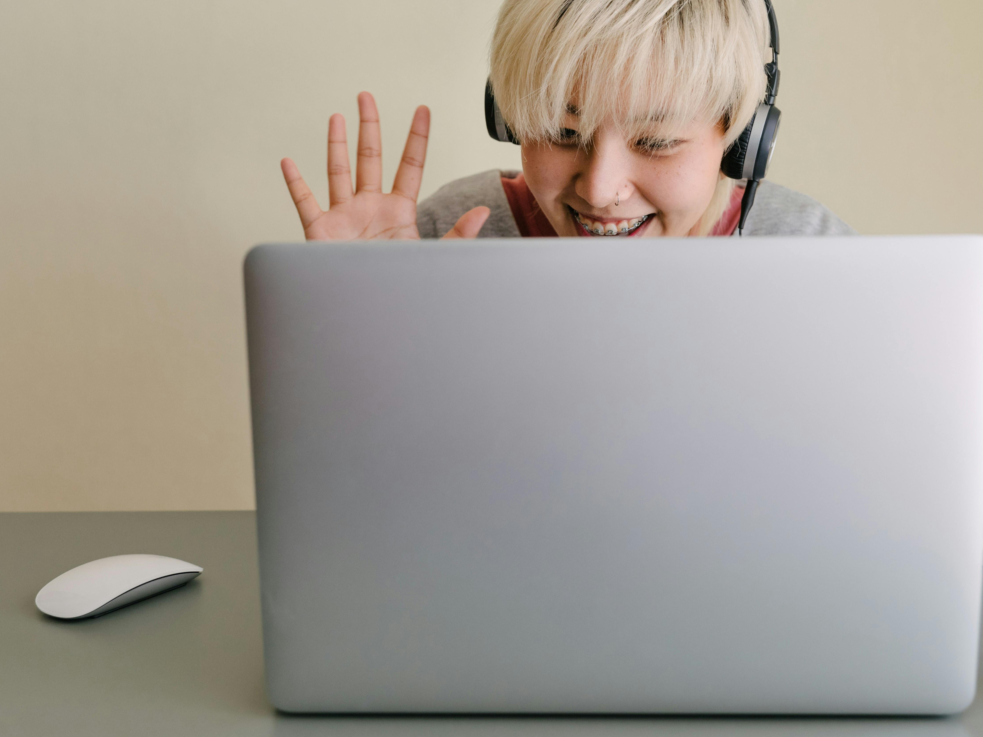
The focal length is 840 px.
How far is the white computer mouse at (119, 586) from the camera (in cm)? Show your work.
Endpoints: (40, 611), (181, 560)
Real size ~ 10.4 cm
Size in pixels = sqrt((181 - 40)**2 + (611 - 560)**2) = 150 px
Depth = focal length * real size / size in pixels = 840 * 10.4 / 150 = 58.2 cm
